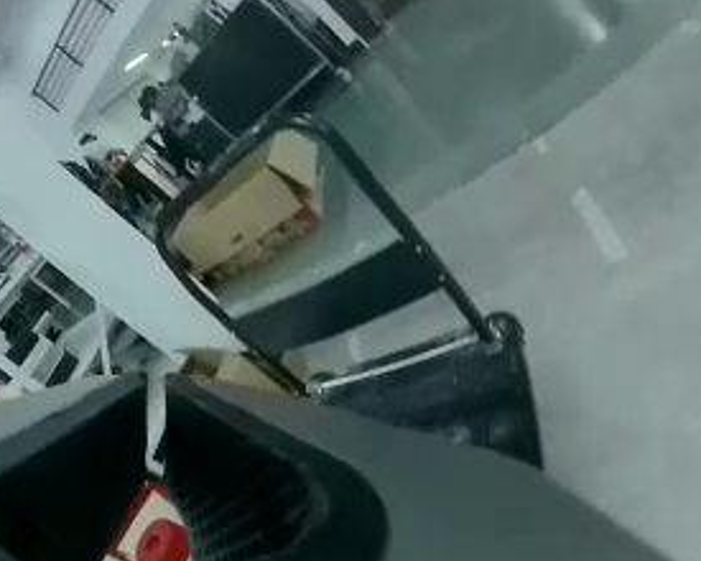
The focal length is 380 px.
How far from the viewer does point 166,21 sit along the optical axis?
19.861ft

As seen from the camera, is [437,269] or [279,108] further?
[279,108]

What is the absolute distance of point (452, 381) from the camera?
94.1cm

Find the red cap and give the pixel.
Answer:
[159,544]

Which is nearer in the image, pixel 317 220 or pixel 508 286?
pixel 508 286

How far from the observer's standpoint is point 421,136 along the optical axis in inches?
55.33

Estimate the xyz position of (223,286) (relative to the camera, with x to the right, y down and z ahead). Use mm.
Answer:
(-552, 41, 1704)

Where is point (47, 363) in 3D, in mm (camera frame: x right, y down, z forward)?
(-1073, 378, 1164)

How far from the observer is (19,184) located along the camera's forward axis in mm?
1007

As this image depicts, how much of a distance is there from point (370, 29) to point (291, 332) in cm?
232.3

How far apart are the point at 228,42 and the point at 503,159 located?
1.83 meters

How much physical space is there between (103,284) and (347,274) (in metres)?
1.03

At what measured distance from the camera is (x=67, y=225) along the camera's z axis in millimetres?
1149

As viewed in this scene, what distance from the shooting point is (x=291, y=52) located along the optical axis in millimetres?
2108

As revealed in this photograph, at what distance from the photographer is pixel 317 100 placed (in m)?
2.48

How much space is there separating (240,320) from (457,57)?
1359 mm

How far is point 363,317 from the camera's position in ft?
2.84
